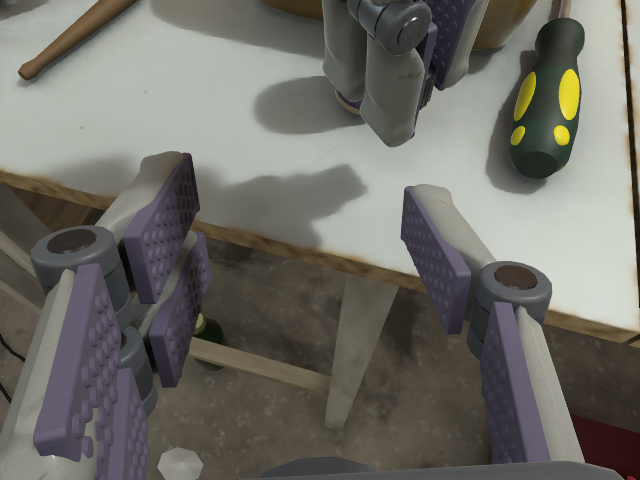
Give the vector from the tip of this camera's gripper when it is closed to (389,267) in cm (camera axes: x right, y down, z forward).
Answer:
(3.6, 1.2, 7.7)

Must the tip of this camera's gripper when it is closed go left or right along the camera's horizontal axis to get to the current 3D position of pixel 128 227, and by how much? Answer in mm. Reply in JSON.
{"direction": "left", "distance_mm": 35}

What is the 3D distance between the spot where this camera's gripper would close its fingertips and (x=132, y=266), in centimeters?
5.0

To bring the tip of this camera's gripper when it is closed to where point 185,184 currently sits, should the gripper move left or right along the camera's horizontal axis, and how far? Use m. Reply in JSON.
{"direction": "left", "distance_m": 0.032}

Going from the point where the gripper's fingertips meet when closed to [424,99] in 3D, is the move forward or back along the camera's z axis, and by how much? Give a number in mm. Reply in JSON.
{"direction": "forward", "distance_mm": 45}

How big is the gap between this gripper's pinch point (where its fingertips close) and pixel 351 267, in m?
0.09

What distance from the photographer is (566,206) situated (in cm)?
22.8

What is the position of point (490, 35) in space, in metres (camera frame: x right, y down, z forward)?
(0.097, -0.117, 0.268)

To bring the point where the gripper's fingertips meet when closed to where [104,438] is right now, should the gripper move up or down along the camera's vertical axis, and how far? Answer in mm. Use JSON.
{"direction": "down", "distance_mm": 29}

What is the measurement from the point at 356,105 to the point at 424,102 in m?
0.07

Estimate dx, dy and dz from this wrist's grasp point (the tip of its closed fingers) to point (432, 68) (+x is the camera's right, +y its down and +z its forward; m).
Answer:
(0.046, -0.064, 0.040)

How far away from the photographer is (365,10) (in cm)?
12.5

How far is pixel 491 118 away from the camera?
25.5 centimetres

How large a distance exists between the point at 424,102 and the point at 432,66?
0.01 metres

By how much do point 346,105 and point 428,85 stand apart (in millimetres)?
85

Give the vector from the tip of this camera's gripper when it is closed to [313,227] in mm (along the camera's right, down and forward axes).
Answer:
(1, -7, 87)

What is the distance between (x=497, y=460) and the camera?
0.08 metres

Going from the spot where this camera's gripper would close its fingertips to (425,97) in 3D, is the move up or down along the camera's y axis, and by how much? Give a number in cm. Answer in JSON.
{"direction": "up", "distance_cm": 5.4}

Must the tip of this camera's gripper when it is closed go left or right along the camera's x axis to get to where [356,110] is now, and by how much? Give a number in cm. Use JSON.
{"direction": "right", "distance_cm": 2.4}

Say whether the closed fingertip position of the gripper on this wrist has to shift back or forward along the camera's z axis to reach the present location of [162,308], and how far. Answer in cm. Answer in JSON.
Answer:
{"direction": "back", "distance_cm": 1.8}
